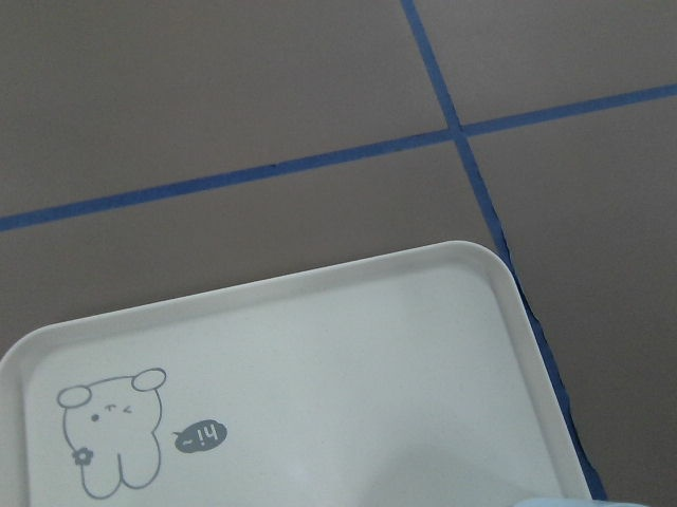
**Is the point at [188, 55] nearer to the camera than the point at [441, 381], or the other way round?**
The point at [441, 381].

**How far back from the point at [592, 277] is the point at [605, 54] along the optical axis?**
59 millimetres.

**Give an estimate of the distance between the point at [592, 277] and the point at [605, 54].**
188 millimetres.

